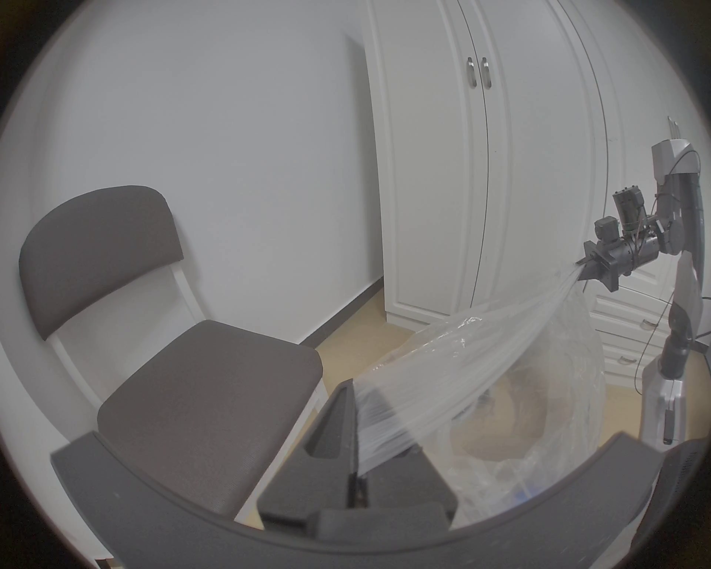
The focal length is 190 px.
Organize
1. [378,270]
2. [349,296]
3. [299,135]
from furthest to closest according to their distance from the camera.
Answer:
[378,270] > [349,296] > [299,135]

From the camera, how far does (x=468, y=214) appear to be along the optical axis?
21.96 inches

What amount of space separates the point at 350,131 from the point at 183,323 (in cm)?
102.1

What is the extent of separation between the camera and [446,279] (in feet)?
2.329

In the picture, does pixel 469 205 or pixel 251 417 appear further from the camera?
pixel 469 205

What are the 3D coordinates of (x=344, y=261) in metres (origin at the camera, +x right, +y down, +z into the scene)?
(-0.056, -0.118, 0.962)

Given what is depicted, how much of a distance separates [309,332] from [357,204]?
67.5 centimetres

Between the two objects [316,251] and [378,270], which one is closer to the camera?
[316,251]

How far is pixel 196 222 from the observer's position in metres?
0.403

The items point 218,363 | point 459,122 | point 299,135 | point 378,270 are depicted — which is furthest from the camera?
point 378,270

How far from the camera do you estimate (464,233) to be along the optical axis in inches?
23.35

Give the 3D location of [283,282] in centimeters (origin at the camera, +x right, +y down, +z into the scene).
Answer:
(-27.0, -1.1, 69.0)

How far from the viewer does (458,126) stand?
0.443 m

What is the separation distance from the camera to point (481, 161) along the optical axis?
1.505 feet

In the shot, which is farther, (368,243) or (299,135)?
(368,243)

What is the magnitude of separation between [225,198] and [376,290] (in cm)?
102.3

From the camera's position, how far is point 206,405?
198mm

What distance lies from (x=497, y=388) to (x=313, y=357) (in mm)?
723

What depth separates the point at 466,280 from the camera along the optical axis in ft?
2.159

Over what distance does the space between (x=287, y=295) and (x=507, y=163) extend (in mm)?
875

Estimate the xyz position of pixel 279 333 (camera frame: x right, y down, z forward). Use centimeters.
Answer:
(-30.4, 19.0, 71.1)

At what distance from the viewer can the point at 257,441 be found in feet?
0.530

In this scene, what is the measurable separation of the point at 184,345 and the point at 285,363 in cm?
26.5
